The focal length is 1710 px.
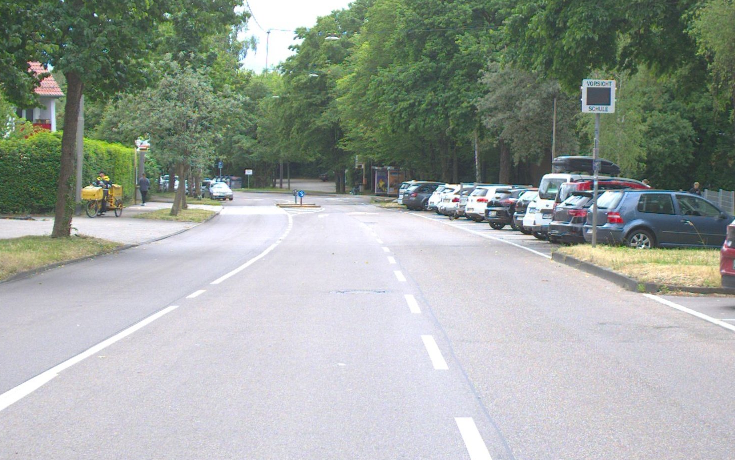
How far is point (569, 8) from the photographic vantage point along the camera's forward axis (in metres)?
40.0

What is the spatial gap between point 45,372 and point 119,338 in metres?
2.98

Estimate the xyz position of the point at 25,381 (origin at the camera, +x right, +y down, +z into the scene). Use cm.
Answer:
(-265, 116, 1328)

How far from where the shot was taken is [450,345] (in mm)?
16165

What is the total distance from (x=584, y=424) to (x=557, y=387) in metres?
1.84

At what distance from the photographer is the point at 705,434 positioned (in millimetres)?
10511

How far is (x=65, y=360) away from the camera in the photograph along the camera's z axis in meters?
14.9

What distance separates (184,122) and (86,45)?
30001 millimetres

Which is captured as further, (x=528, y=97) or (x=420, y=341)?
(x=528, y=97)

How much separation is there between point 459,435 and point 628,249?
840 inches

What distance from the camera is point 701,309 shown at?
20.7 meters

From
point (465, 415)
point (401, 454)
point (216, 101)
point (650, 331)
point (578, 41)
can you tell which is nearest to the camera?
point (401, 454)

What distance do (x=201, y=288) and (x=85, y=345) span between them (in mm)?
8397

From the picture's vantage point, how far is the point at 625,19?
123 ft

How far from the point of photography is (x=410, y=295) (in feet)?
75.0

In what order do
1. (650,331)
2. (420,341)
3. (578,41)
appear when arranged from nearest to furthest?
(420,341), (650,331), (578,41)

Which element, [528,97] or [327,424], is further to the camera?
[528,97]

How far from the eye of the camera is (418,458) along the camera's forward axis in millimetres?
9538

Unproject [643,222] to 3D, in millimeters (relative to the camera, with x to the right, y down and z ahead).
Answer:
(5673, -154, 35022)

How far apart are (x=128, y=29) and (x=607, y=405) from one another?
78.1 feet

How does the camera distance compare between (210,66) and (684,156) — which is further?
(684,156)

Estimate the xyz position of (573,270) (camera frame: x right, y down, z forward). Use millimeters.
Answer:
(3498, 681, 29002)

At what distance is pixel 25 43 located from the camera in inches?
1325
